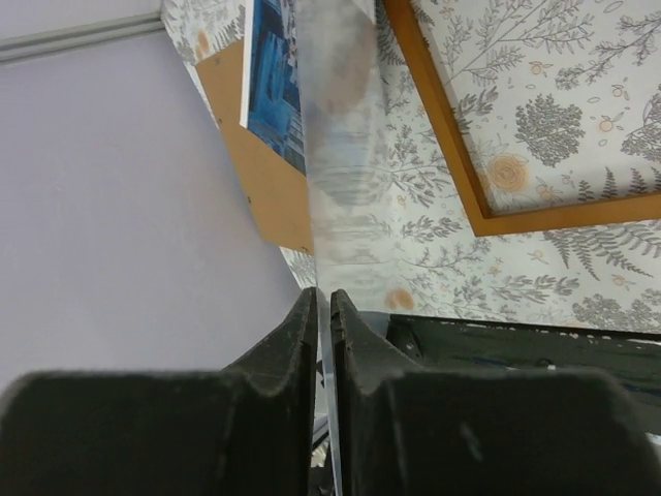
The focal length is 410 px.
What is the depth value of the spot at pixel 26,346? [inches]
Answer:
Approximately 28.8 in.
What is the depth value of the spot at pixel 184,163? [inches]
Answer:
Approximately 35.5 in.
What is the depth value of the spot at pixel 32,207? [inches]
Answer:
Approximately 29.7 in.
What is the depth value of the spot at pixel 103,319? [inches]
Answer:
Approximately 31.4 in.
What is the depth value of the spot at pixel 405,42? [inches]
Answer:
Approximately 15.9 in.
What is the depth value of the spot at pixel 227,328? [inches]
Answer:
Approximately 36.3 in.
